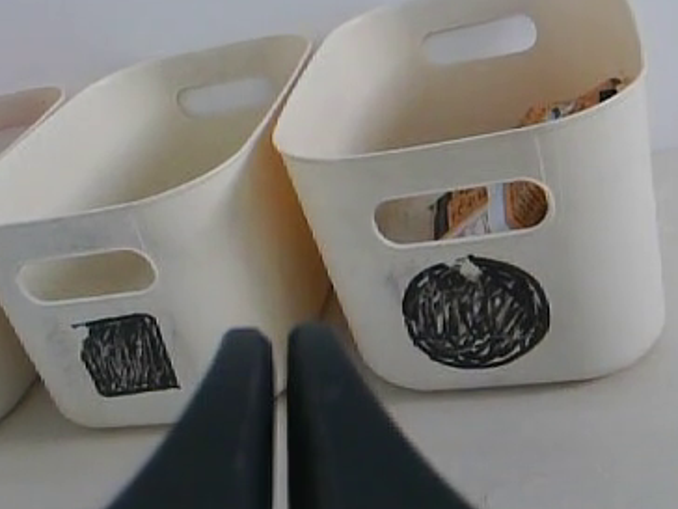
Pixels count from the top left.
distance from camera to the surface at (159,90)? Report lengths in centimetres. 66.0 centimetres
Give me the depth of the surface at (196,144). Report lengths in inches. 26.7 inches
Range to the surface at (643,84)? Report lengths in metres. 0.401 metres
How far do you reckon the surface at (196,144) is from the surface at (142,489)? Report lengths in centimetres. 61.2 centimetres
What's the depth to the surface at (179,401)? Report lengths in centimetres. 50.2 centimetres
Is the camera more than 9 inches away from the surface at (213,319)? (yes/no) yes
